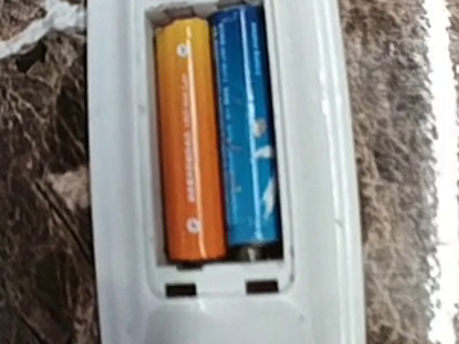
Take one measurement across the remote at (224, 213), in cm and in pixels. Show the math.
Actual size ≈ 4.7 cm
Edges: (92, 221), (359, 205)
Size in pixels = √((359 - 92)² + (221 - 205)²) = 267 px
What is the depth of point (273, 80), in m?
0.087
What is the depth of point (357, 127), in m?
0.105
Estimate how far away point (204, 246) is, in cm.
8.6
